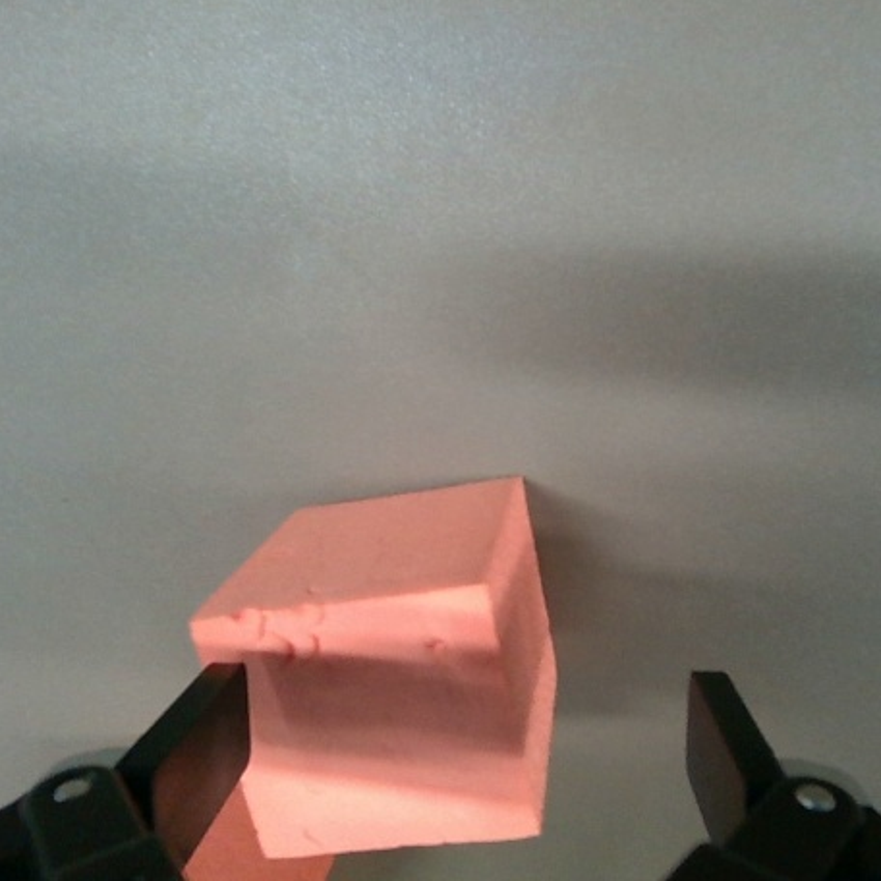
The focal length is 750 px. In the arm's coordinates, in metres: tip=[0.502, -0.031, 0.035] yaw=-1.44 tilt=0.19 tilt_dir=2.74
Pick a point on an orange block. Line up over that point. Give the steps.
Orange block: pixel (397, 698)
Spot straight below the gripper: (469, 708)
Error right in the image ≈ -0.011 m
Error up in the image ≈ 0.013 m
Image right, in the arm's axes = (cos(yaw), sin(yaw)) = (cos(-1.44), sin(-1.44)) = (0.130, -0.991)
Image up, in the arm's axes = (-sin(yaw), cos(yaw)) = (0.991, 0.130)
Move = error right · image right + error up · image up = -0.011 · (0.130, -0.991) + 0.013 · (0.991, 0.130) = (0.011, 0.013) m
Goal = tip + move = (0.502, -0.031) + (0.011, 0.013) = (0.513, -0.018) m
Distance to move = √(0.011² + 0.013²) = 0.017 m
Lined up before moving (within 0.02 m)? 0.017 < 0.02, so yes
